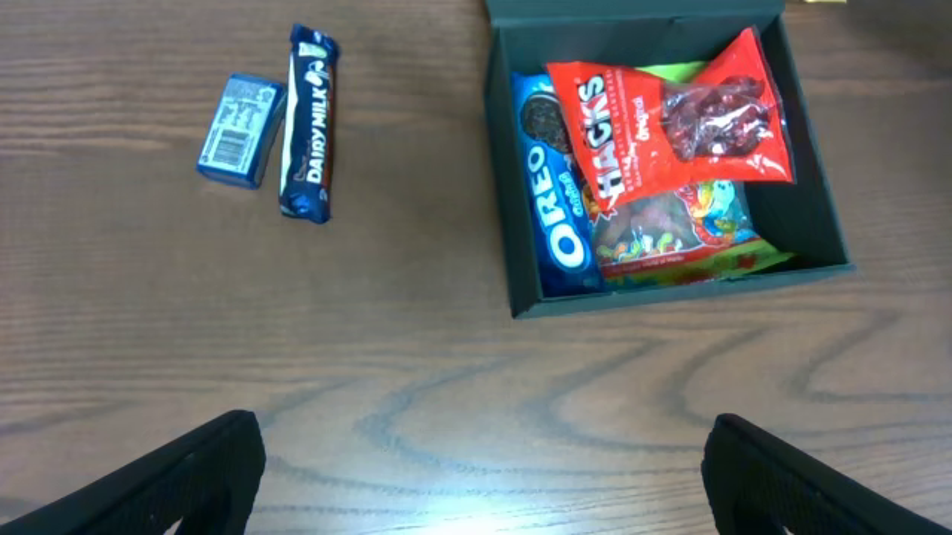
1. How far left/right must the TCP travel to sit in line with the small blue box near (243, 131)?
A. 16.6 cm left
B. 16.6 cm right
A
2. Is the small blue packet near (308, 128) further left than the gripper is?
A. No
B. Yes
B
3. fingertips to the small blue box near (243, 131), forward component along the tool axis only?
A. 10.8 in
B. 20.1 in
A
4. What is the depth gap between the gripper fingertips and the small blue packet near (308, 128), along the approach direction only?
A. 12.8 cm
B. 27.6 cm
B
